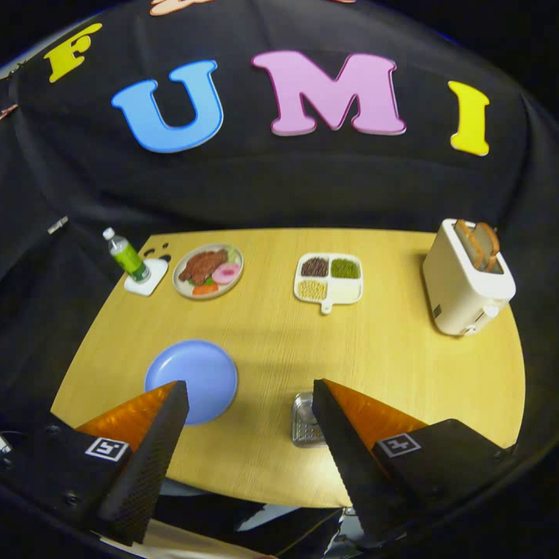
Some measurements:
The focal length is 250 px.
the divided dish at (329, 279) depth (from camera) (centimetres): 56.6
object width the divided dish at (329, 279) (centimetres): 16.0
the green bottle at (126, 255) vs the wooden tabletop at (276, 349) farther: green bottle
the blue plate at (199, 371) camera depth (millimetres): 481
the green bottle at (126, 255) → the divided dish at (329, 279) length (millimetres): 537
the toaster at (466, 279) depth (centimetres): 30.8
